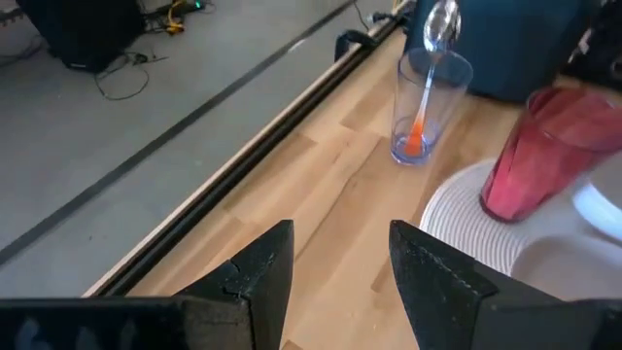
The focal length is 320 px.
| the surface at x=503, y=131 distance from viewpoint (centimetres) | 50.0 |
| farther of the surface at x=397, y=314 and the surface at x=49, y=179 | surface at x=49, y=179 |
| camera range to the surface at x=502, y=44 (centimetres) | 46.3 |
| Distance (the surface at x=190, y=105, the surface at x=49, y=179) (centimetres) | 78.3 |
| camera depth of the surface at x=190, y=105 (centimetres) | 181.1 |
| camera range to the surface at x=155, y=86 (centimetres) | 192.6 |
